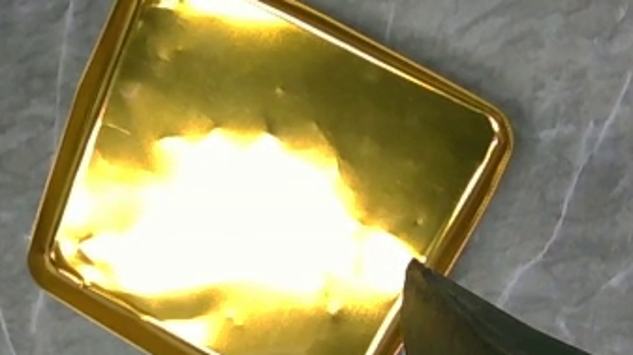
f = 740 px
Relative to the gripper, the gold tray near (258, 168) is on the right.
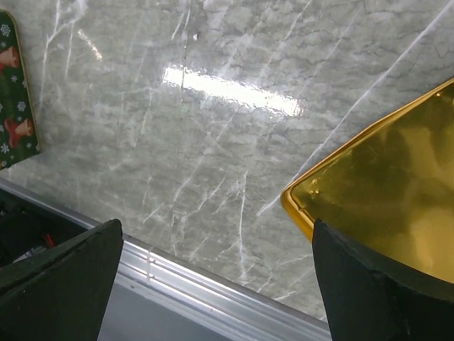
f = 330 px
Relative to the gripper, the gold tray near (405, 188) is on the right.
